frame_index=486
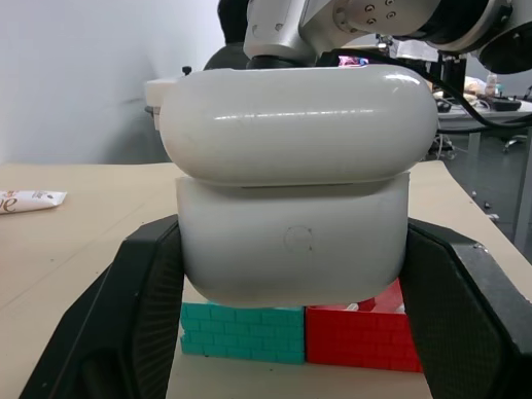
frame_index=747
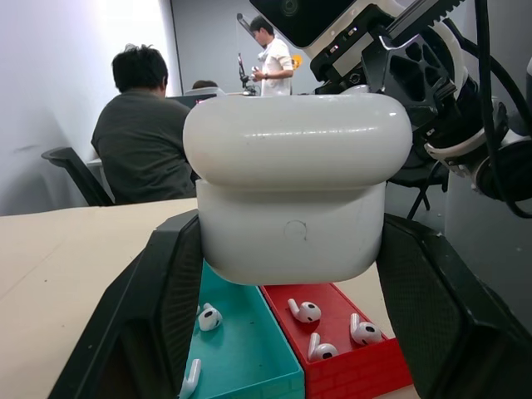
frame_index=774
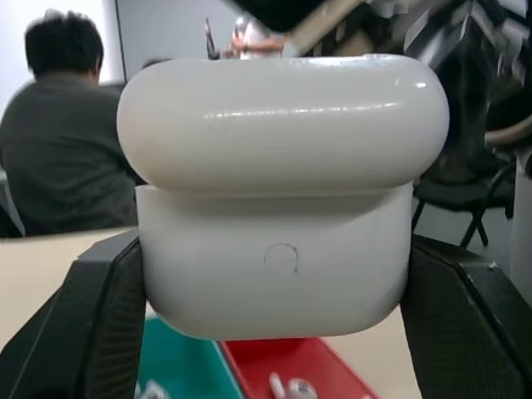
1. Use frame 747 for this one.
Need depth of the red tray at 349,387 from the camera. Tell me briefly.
From where the picture was taken, the red tray at 349,387 is about 199 mm away.
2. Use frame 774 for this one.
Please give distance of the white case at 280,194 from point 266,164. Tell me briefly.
The white case at 280,194 and point 266,164 sit about 7 mm from each other.
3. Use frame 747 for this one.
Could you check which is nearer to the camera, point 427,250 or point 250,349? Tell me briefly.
Depth-wise, of point 427,250 and point 250,349, the nearer is point 427,250.
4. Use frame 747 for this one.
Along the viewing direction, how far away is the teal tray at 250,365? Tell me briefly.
The distance between the lens and the teal tray at 250,365 is 240 mm.
